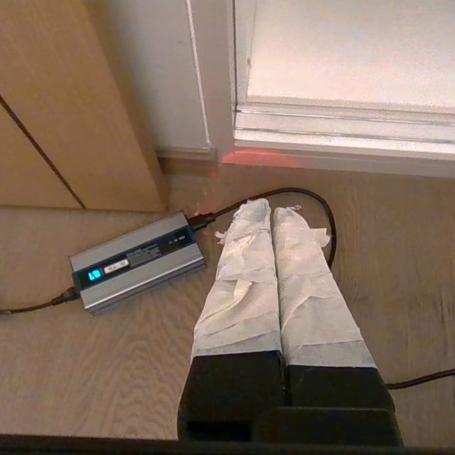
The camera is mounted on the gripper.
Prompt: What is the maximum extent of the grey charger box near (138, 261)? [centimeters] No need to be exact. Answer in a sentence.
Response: The estimated length of the grey charger box near (138, 261) is 23 cm.

